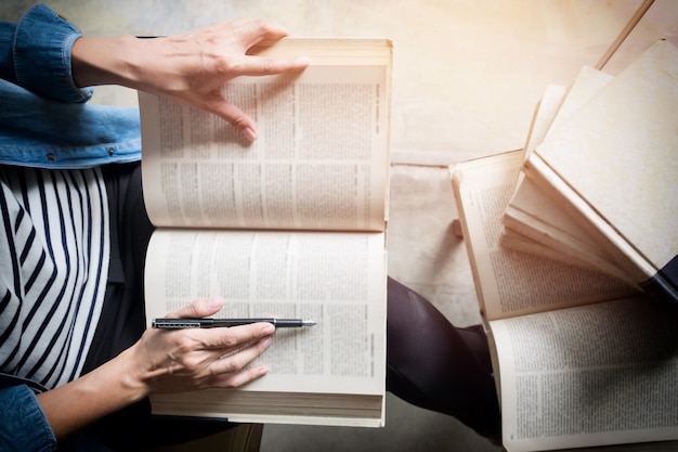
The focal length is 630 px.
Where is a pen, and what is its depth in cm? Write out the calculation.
Pixel: (226, 322)
Edges: (151, 324), (313, 322)
Span in pixels = sqrt((313 - 151)**2 + (324 - 322)**2) = 162 px
Physical span ~ 14.6 cm
Distance = focal length * physical span / span in pixels = 630 * 14.6 / 162 = 56.8 cm
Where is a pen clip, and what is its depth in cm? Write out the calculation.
Pixel: (174, 324)
Edges: (152, 323), (199, 324)
Span in pixels = sqrt((199 - 152)**2 + (324 - 323)**2) = 47 px
Physical span ~ 4.3 cm
Distance = focal length * physical span / span in pixels = 630 * 4.3 / 47 = 57.6 cm
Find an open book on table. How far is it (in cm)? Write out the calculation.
Pixel: (283, 230)
Edges: (279, 41), (286, 422)
Span in pixels = sqrt((286 - 279)**2 + (422 - 41)**2) = 381 px
Physical span ~ 35.1 cm
Distance = focal length * physical span / span in pixels = 630 * 35.1 / 381 = 58.0 cm
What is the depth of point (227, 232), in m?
0.611
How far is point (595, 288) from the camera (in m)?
0.624
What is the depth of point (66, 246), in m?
0.583
